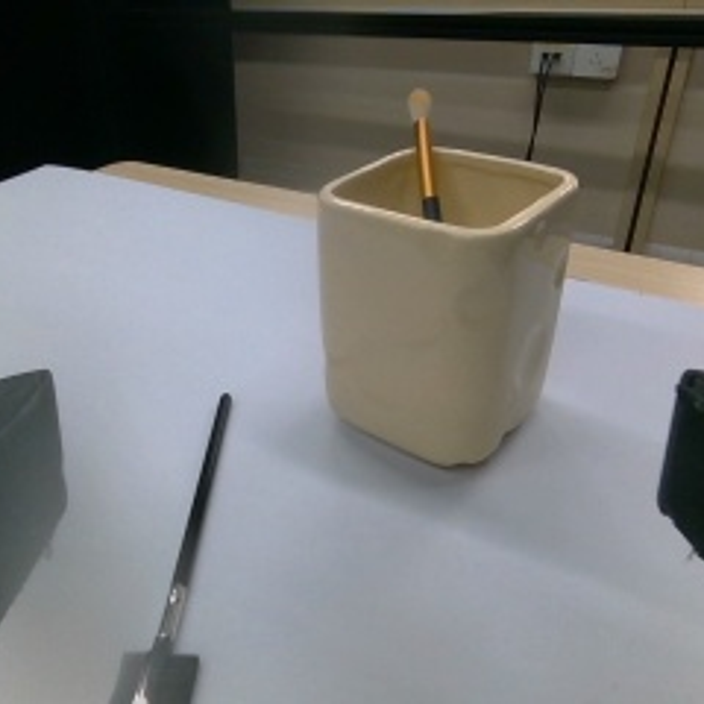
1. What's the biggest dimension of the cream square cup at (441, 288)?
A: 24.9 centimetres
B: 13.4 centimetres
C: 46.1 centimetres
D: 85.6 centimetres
B: 13.4 centimetres
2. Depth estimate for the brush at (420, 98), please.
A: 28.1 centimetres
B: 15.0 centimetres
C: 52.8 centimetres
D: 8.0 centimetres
A: 28.1 centimetres
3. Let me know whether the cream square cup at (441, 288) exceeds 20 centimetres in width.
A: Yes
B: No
B: No
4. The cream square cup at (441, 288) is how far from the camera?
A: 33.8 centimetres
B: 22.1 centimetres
B: 22.1 centimetres
